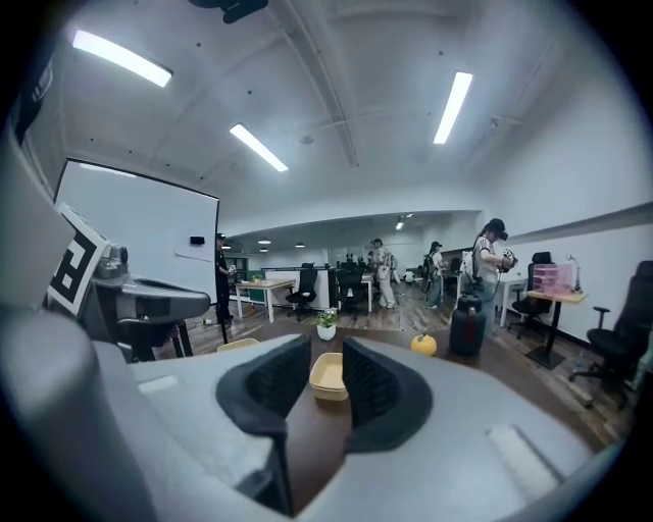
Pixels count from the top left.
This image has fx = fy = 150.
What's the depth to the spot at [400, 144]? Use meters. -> From the look of it, the spot at [400, 144] is 2.44 m from the camera.
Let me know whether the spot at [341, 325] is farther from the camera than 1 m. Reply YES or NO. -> YES
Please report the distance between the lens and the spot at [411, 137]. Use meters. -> In camera coordinates, the spot at [411, 137] has a depth of 2.19 m.
